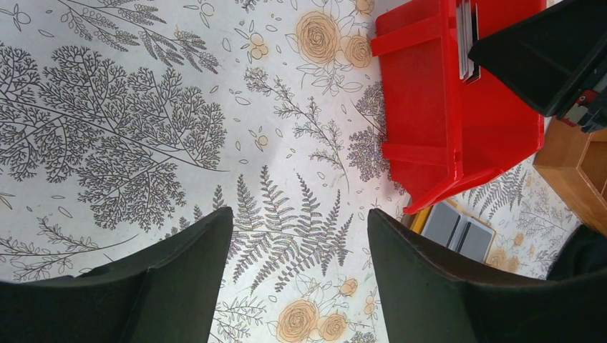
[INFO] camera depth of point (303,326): 269 mm
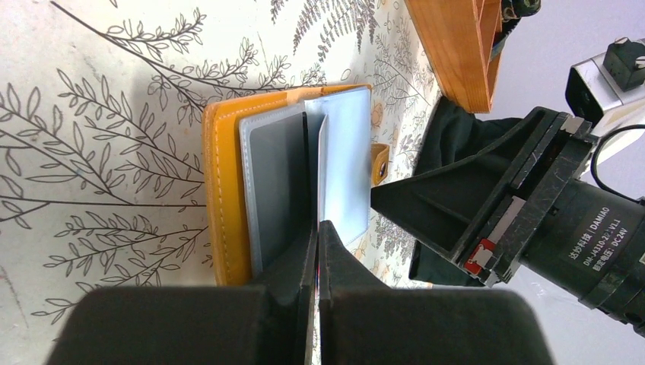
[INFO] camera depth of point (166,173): 108 mm
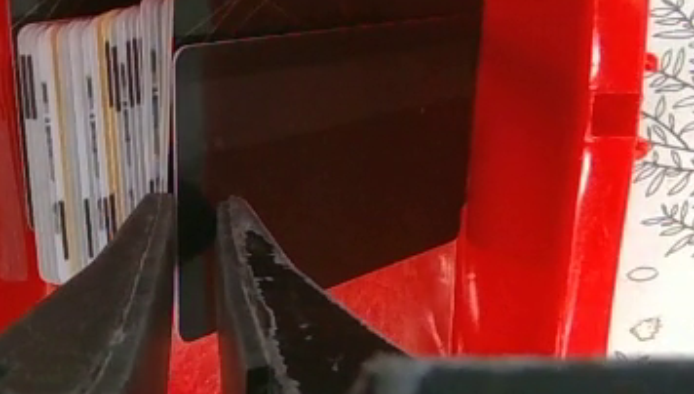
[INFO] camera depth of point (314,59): 155 mm
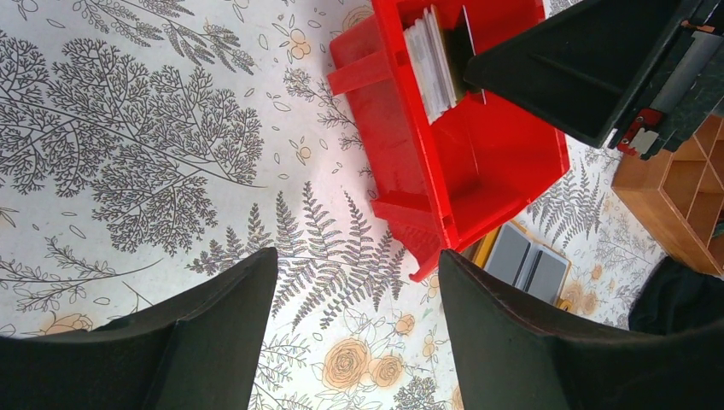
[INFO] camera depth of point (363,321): 278 mm
